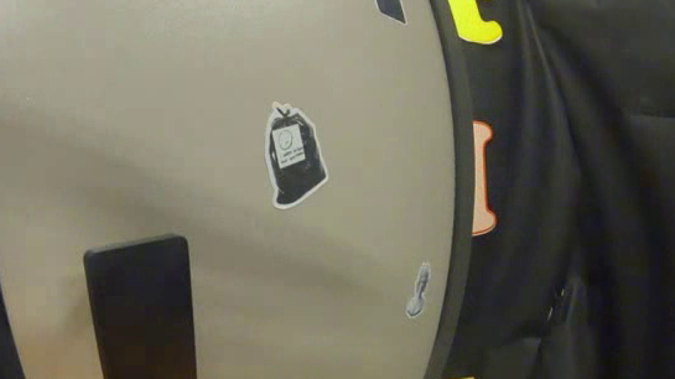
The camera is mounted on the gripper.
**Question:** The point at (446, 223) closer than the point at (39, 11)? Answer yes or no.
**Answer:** no

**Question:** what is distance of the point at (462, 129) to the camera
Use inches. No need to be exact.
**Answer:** approximately 13 inches

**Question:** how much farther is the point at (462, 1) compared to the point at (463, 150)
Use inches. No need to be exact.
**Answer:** approximately 22 inches

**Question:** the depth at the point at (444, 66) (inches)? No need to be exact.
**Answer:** approximately 13 inches

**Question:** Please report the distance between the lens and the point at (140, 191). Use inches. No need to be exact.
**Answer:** approximately 5 inches

